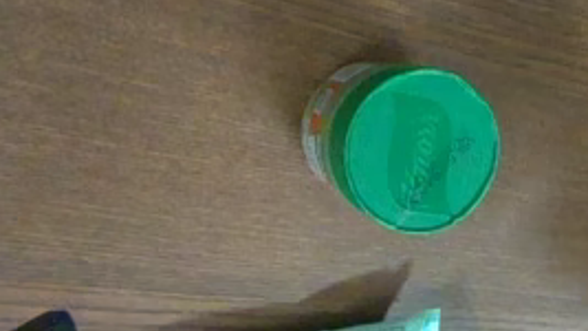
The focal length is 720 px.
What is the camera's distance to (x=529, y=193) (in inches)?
15.03

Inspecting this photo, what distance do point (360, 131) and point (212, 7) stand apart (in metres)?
0.106

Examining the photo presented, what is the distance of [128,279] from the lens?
34.9 centimetres

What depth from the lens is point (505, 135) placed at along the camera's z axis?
37.4 cm

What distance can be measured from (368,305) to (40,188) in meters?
0.162

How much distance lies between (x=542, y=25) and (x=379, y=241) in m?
0.145

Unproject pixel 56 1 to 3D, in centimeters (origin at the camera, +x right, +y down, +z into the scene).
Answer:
(-9.8, -7.0, 32.3)

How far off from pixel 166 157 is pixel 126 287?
0.199ft

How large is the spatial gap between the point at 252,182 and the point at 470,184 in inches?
4.40

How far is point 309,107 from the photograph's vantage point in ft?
1.114

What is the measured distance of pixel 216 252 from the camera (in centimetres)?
35.5

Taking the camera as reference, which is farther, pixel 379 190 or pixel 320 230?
pixel 320 230

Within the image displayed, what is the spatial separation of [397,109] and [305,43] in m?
0.088

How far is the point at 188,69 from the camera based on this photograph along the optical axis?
0.338m

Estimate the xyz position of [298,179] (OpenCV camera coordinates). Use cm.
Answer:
(0.4, 0.6, 35.6)

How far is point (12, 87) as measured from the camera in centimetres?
32.6

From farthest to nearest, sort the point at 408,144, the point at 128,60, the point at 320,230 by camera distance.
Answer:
the point at 320,230 → the point at 128,60 → the point at 408,144

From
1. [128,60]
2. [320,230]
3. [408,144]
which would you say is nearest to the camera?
[408,144]

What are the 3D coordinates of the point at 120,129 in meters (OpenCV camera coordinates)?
(-0.074, -0.017, 0.337)

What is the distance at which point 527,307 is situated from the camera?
15.46 inches

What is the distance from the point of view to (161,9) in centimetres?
33.1

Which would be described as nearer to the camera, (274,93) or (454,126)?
(454,126)

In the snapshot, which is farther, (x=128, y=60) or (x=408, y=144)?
(x=128, y=60)
